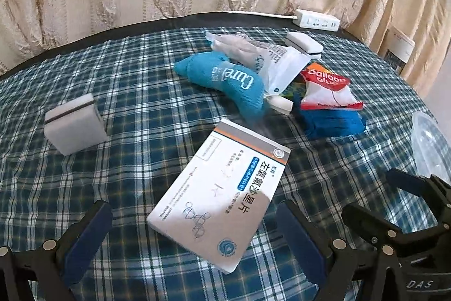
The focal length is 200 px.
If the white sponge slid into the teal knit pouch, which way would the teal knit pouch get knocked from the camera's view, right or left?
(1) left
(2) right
2
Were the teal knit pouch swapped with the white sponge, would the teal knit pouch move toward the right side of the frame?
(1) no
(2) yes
1
